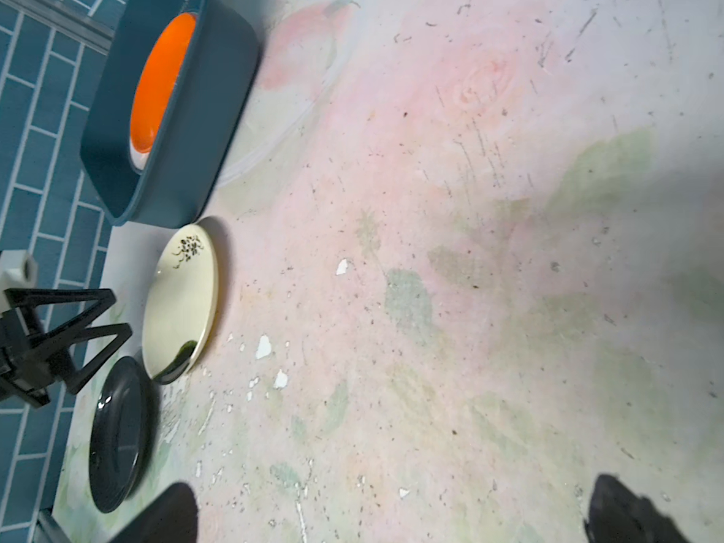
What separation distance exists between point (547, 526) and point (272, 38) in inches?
17.86

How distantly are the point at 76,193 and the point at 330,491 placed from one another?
2.308 ft

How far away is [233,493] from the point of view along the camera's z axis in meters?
0.33

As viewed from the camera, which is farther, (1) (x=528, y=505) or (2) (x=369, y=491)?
(2) (x=369, y=491)

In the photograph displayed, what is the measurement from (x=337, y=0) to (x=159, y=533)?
390 millimetres

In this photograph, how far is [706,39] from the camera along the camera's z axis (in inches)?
6.41

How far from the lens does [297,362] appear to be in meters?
0.31

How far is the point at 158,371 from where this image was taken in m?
0.43

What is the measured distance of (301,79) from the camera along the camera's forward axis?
1.238 feet

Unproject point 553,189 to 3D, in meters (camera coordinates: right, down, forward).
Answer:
(0.094, -0.038, 0.197)

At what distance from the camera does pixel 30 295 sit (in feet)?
1.23

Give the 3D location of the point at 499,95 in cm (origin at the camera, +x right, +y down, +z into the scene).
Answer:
(7.9, -9.3, 22.8)

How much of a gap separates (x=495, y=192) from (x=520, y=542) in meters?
0.16

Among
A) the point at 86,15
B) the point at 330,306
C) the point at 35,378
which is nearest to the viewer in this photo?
the point at 330,306

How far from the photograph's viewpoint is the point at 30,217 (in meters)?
0.68

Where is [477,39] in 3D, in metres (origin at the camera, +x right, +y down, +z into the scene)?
(0.071, -0.132, 0.246)

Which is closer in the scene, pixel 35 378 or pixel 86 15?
pixel 35 378

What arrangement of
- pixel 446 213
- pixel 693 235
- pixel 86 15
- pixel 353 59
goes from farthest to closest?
pixel 86 15
pixel 353 59
pixel 446 213
pixel 693 235

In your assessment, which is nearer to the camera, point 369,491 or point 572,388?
point 572,388

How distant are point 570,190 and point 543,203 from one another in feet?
0.04

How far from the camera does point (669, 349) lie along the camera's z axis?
0.15 meters

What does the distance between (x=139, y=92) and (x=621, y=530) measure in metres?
0.59

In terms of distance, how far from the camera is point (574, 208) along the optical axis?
0.19m
